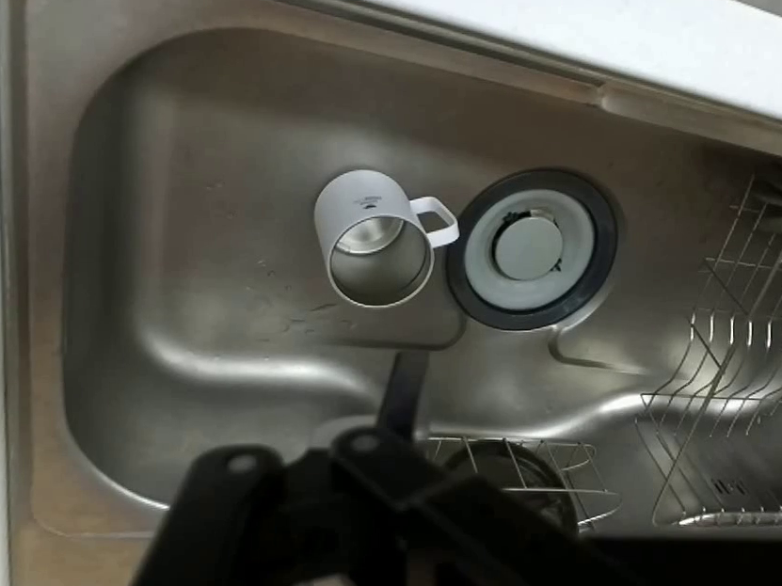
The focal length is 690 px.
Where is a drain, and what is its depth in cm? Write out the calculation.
Location: (529, 263)
Edge pixels: (450, 249), (614, 249)
Span in the image = 614 - 450 = 164 px
Real span: about 18.0 cm
Distance from the camera = focal length * real span / span in the image = 690 * 18.0 / 164 = 75.7 cm
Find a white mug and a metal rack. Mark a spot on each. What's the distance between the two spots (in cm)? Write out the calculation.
White mug: pixel (378, 245), depth: about 63.5 cm
Metal rack: pixel (763, 329), depth: about 78.9 cm
Difference across the image: about 42.4 cm
Depth difference = 78.9 - 63.5 = 15.4 cm
Straight-line distance = sqrt(difference across the image^2 + depth difference^2) = sqrt(42.4^2 + 15.4^2) = 45.1 cm
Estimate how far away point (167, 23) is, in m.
0.36
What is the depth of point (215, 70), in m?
0.53
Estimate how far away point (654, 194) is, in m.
0.70
